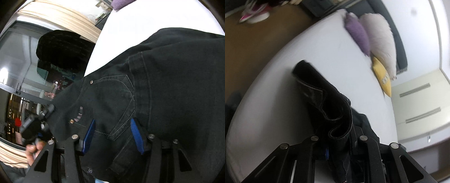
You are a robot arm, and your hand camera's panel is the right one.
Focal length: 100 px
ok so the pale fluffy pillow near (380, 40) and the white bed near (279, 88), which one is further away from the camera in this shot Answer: pale fluffy pillow
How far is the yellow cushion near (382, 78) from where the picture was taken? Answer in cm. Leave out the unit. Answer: 100.1
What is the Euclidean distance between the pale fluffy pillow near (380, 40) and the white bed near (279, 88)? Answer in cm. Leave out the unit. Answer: 134.2
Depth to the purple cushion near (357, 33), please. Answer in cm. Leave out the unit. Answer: 78.6
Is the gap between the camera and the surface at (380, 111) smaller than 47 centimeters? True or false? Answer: false
